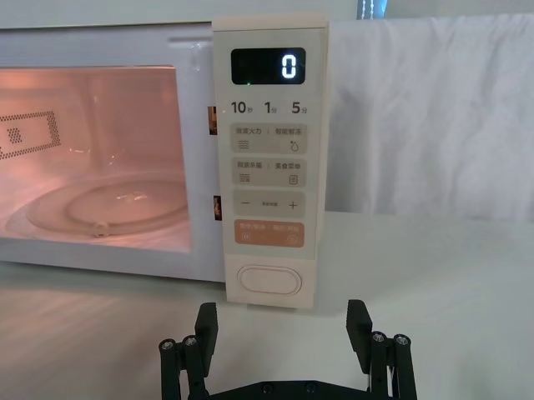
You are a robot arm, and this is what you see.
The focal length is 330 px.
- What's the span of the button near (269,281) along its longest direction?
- 57 millimeters, roughly.
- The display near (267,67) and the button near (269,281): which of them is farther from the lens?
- It would be the button.
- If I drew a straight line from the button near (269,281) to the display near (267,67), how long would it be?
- Estimated: 176 millimeters.
